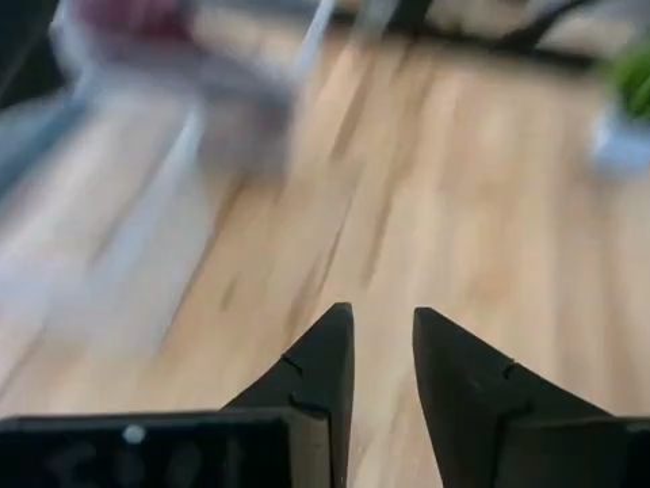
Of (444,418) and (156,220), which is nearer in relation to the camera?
(444,418)

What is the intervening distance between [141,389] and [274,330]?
0.403 ft

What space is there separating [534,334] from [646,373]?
11.5 centimetres

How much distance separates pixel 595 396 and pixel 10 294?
1.841 ft

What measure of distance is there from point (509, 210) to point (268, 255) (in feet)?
1.00

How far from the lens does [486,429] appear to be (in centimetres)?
6.3

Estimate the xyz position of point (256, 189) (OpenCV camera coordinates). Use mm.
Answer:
(-81, -65, 529)

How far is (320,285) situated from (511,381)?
39.1cm

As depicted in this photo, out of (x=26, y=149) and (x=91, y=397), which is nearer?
(x=91, y=397)

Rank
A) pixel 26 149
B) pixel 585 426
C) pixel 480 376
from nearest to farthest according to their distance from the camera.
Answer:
pixel 585 426 < pixel 480 376 < pixel 26 149

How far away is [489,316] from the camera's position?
448 mm

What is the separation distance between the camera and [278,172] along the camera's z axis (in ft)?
1.79

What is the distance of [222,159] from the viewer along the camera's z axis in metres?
0.55

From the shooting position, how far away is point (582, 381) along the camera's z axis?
410 millimetres

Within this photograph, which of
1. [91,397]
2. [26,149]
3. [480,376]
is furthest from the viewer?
[26,149]

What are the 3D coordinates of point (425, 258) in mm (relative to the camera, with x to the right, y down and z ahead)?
(114, 16, 486)

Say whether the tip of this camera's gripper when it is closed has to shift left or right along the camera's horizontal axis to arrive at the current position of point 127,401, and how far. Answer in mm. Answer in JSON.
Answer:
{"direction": "left", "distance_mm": 179}

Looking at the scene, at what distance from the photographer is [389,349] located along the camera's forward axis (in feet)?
1.37

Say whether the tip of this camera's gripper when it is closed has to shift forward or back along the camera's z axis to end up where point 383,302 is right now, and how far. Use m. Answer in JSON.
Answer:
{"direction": "forward", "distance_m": 0.340}

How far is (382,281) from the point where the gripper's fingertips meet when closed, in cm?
36.0

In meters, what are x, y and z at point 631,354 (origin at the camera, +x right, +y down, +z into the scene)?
(0.317, 0.114, 0.431)

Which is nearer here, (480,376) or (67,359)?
(480,376)

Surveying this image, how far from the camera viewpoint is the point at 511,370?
0.230ft

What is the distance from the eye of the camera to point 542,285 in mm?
477

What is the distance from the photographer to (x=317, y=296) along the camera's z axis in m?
0.45

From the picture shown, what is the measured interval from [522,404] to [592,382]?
0.43 metres

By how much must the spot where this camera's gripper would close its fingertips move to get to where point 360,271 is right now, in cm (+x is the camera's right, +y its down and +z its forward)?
(2.3, 1.0, 36.2)
